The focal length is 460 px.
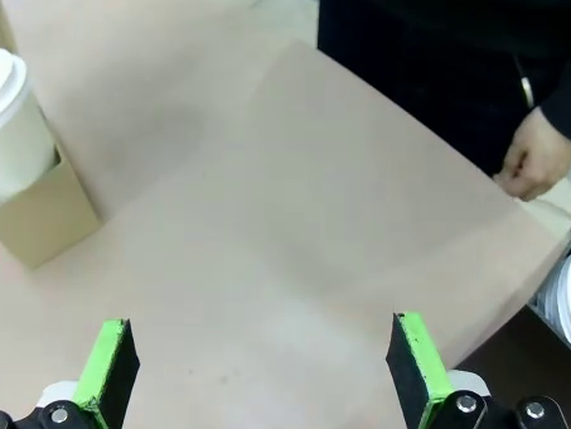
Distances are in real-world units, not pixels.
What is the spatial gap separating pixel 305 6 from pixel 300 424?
2250mm

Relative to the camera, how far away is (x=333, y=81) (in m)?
0.497

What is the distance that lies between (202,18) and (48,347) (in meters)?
0.454

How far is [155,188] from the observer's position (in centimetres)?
41.8

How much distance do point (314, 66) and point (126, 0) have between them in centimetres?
32.5

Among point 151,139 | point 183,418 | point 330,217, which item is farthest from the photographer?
point 151,139

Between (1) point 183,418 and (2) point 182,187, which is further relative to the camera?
(2) point 182,187

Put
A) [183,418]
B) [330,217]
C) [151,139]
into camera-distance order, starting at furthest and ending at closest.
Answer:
[151,139]
[330,217]
[183,418]

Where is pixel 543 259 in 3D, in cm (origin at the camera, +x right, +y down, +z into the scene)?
(23.7, 4.1, 37.5)

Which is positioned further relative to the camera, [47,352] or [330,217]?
[330,217]

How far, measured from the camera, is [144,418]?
0.305 m

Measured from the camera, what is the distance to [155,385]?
1.047 ft

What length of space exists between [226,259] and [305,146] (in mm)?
140

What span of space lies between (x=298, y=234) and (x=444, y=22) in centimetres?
27.2

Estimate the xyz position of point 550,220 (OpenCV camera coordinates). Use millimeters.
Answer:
(989, 23, 1525)

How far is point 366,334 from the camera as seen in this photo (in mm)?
342

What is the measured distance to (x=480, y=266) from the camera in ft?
1.221

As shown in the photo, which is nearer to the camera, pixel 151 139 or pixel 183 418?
pixel 183 418

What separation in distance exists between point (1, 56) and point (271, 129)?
0.265 metres

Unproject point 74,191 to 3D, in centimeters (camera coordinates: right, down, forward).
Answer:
(-17.1, -1.9, 35.0)

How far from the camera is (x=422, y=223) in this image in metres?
0.396

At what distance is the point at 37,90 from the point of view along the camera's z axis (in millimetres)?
507

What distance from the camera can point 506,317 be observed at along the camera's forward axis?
0.346 metres
